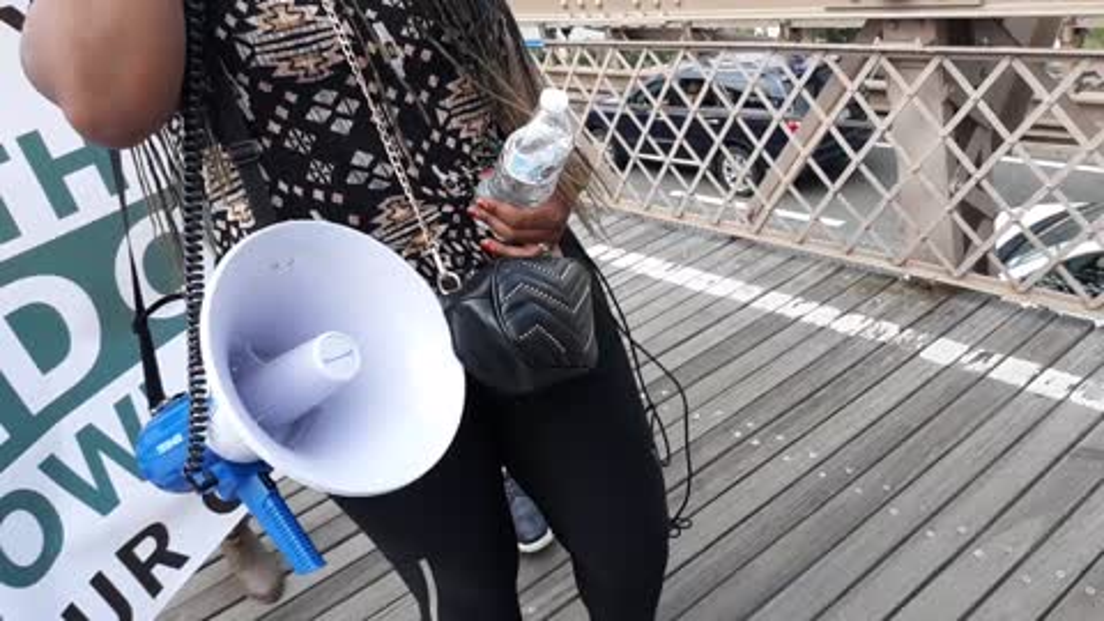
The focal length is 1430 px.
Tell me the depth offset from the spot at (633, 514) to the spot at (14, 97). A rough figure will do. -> 0.5 metres.
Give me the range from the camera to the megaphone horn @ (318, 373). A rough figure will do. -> Close to 1.5 metres.
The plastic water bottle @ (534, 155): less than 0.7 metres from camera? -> no
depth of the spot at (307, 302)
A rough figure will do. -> Estimated at 1.6 metres.
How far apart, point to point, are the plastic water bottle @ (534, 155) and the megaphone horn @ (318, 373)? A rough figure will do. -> It comes to 0.3 metres.
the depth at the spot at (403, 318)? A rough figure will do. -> The camera is 1.6 metres from the spot at (403, 318).
